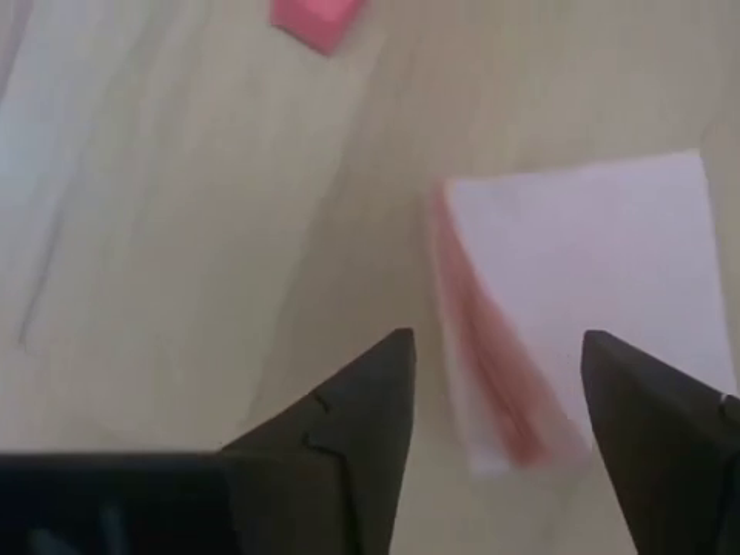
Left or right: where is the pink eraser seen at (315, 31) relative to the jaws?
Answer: left
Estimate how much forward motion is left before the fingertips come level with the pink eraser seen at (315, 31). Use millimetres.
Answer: 49 millimeters
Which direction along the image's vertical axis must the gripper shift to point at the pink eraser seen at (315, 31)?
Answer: up
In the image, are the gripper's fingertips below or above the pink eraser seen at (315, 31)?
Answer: below
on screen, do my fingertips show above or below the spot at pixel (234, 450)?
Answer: above
